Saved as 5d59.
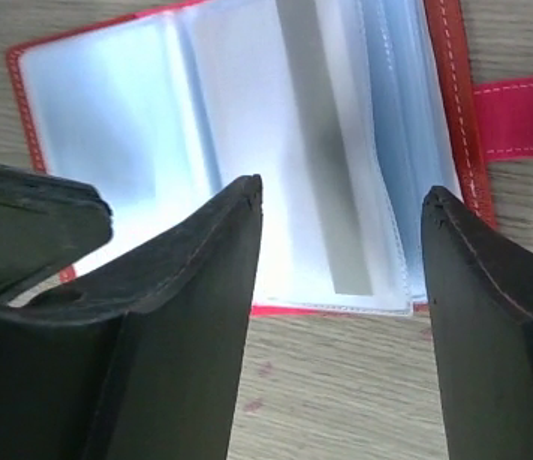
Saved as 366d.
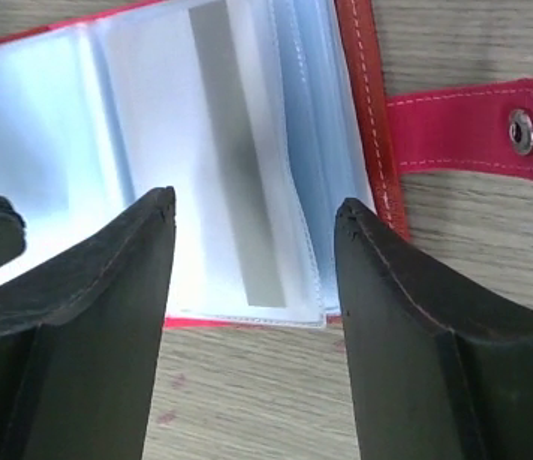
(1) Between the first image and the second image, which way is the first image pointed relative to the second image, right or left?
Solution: left
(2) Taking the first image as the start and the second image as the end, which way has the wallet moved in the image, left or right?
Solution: left
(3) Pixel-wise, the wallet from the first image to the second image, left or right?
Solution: left
